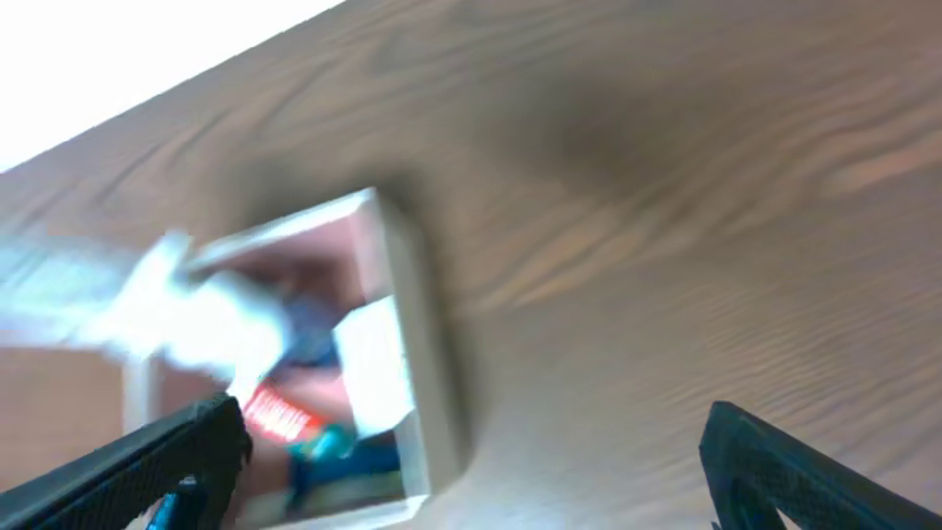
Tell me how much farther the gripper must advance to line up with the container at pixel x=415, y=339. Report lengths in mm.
Roughly 194 millimetres.

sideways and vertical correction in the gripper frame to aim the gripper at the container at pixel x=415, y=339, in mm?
35 millimetres to the left, 105 millimetres down.

